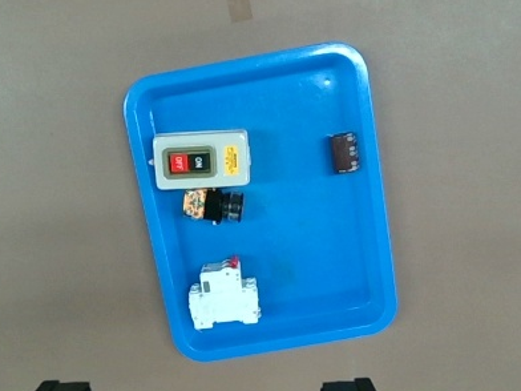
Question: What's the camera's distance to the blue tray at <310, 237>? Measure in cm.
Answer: 60.7 cm.

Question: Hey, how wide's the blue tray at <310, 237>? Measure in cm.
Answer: 26.1 cm.

